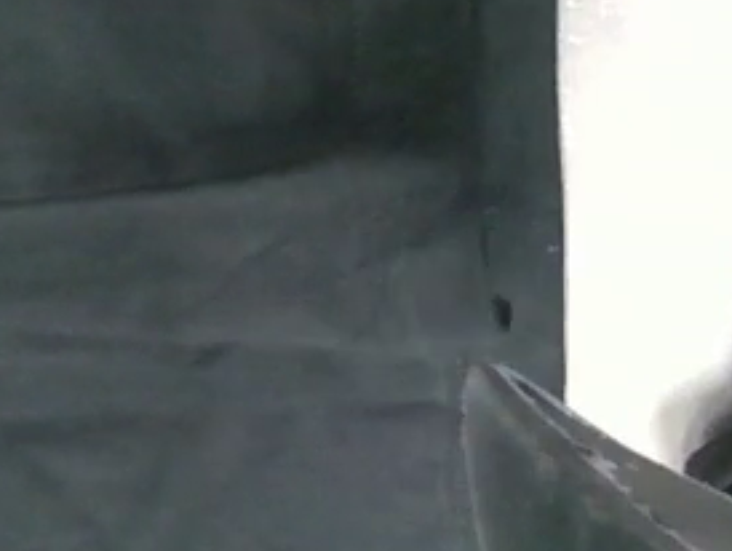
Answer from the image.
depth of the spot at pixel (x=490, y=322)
~23.1 centimetres
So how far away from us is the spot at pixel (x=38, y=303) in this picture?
~23.1 centimetres
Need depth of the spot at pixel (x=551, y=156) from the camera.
~21.0 centimetres
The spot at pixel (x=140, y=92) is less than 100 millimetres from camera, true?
Nope
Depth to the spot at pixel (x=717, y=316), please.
~22.9 centimetres
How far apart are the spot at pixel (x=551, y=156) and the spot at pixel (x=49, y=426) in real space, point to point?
~13.4 centimetres
